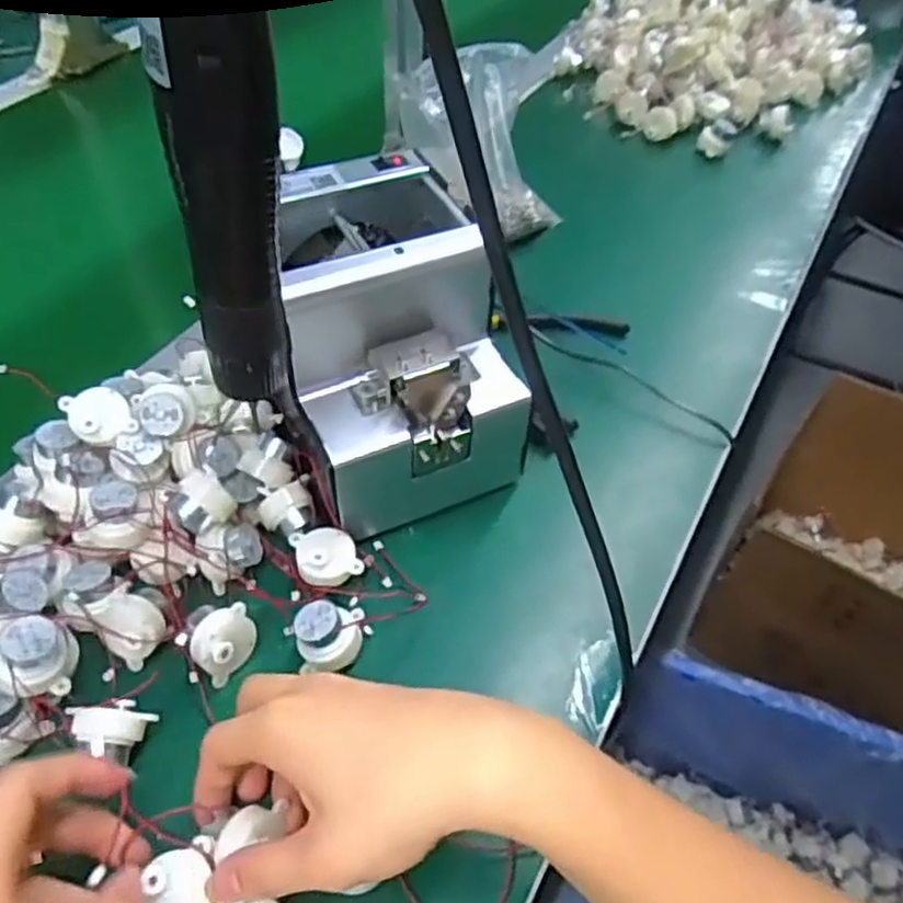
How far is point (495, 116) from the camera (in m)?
0.63
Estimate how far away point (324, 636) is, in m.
0.40
